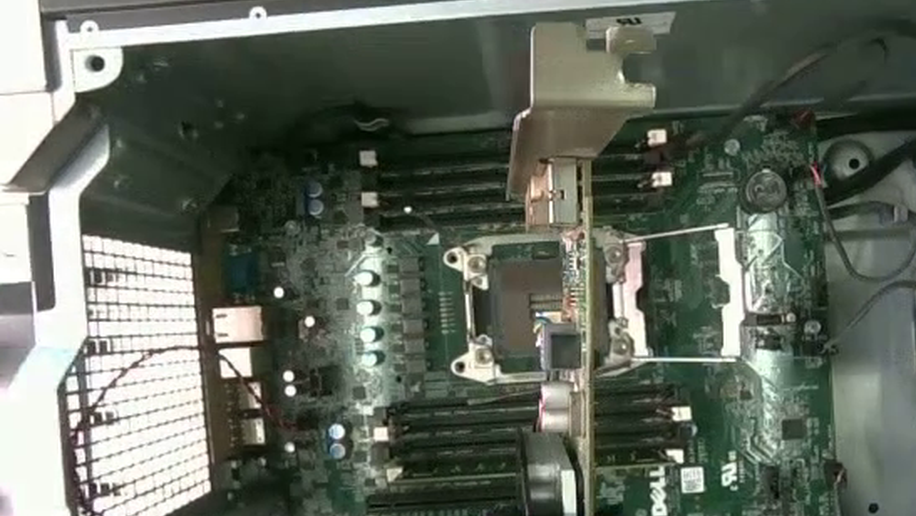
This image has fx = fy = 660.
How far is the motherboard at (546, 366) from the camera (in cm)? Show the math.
Real span ≈ 28.8 cm
Endpoints: (257, 380), (823, 353)
Apparent span = √((823 − 257)² + (380 − 353)²) = 567 px
Distance = focal length × real span / apparent span = 660 × 28.8 / 567 = 33.5 cm
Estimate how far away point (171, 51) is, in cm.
19.9
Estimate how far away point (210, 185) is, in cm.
28.0
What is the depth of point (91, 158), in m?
0.207
